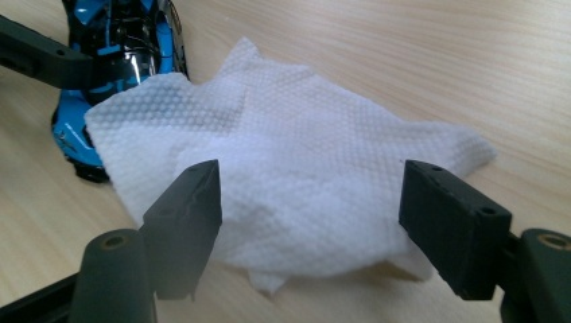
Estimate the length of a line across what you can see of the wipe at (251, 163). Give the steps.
True size ≈ 12.5 cm
Opposite edges: (103, 103), (397, 222)
Size in pixels = sqrt((397 - 103)^2 + (222 - 103)^2) = 317 px
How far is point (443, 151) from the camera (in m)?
0.120
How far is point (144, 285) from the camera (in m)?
0.050
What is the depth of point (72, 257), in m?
0.133
